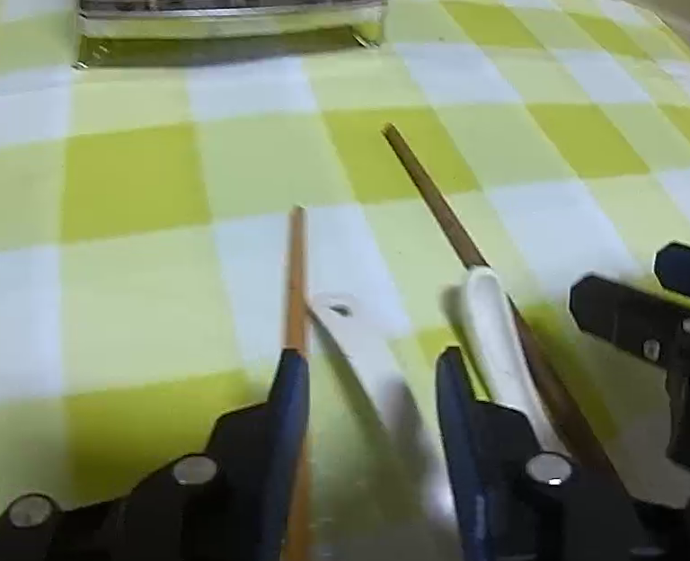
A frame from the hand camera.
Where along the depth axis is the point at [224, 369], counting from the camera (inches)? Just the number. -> 6.5
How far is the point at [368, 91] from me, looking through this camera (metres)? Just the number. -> 0.257
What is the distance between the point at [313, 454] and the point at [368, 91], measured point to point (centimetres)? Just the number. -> 17.6
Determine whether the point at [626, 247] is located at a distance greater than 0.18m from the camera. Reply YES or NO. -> YES
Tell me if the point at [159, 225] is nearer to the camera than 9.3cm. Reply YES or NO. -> NO
